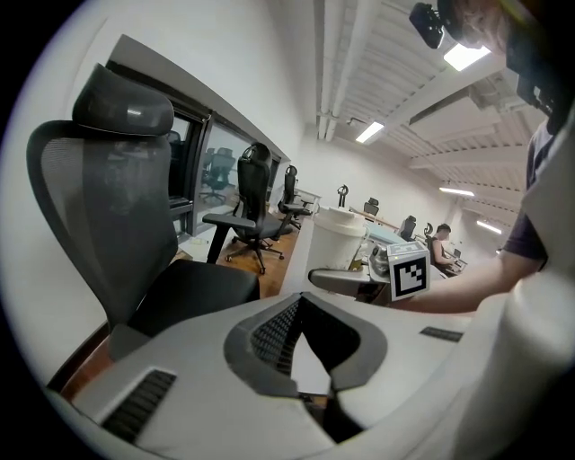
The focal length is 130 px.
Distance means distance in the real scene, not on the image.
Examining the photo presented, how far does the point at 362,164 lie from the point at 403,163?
57.37 inches

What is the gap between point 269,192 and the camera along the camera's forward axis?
11.439 ft

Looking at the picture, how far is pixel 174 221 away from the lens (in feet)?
3.463

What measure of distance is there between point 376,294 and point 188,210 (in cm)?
146.0

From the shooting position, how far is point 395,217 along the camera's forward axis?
4022 millimetres

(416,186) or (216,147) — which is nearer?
(216,147)

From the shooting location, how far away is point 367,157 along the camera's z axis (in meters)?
3.643

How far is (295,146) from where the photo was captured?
3.208 meters

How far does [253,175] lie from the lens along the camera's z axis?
0.972 meters

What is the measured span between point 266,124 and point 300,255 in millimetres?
1727

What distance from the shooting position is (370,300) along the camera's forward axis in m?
0.170

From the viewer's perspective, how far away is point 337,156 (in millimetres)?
3764

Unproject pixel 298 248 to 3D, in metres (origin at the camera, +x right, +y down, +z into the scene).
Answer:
(0.001, 0.083, 0.466)

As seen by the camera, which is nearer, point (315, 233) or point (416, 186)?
point (315, 233)

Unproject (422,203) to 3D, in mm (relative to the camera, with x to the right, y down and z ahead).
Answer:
(4350, -741, 3723)

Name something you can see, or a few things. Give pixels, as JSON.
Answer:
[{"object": "black mesh office chair", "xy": [117, 206]}]

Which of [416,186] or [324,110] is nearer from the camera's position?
[324,110]

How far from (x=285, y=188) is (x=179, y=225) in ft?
5.501
